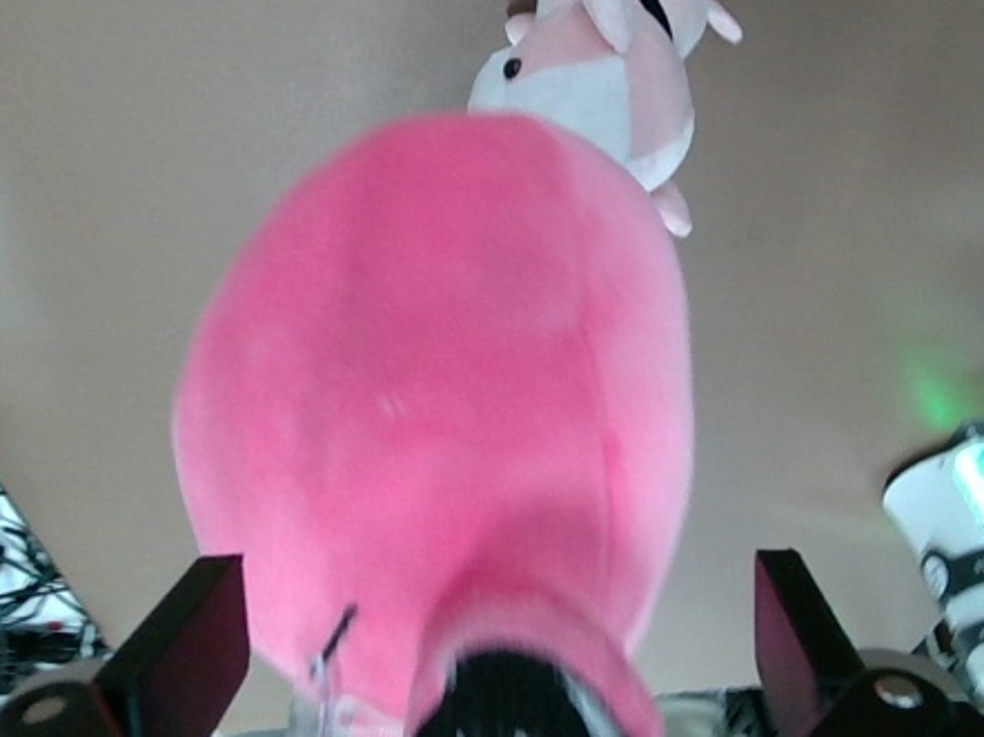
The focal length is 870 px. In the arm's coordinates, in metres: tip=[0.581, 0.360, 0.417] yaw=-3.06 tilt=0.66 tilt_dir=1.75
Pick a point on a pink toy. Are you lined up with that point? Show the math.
Pink toy: at (435, 392)
Where the gripper would land if lowered vertically: (500, 564)
Error right in the picture ~ -0.013 m
Error up in the picture ~ 0.006 m
Picture right, in the arm's axes = (cos(yaw), sin(yaw)) = (cos(-3.06), sin(-3.06)) = (-0.997, -0.082)
Picture up, in the arm's axes = (-sin(yaw), cos(yaw)) = (0.082, -0.997)
Move = error right * picture right + error up * picture up = -0.013 * (-0.997, -0.082) + 0.006 * (0.082, -0.997) = (0.013, -0.005) m
Target = tip + move = (0.581, 0.360) + (0.013, -0.005) = (0.594, 0.355) m
Length of the move = sqrt(0.013**2 + (-0.005)**2) = 0.014 m
Lined up (within 0.02 m)? 0.014 < 0.02, so yes
